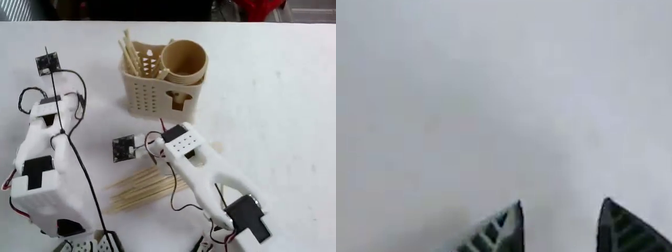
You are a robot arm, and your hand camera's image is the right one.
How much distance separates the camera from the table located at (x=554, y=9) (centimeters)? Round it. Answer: 15cm.
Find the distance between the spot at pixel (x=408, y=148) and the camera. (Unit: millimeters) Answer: 146mm.
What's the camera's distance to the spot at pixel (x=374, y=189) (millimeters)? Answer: 145mm.
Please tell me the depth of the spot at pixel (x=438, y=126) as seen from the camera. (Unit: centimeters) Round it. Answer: 15cm.
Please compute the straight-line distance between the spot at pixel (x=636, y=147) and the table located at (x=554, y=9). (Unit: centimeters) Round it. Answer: 5cm.
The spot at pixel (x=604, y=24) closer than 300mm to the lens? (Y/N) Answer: Y.
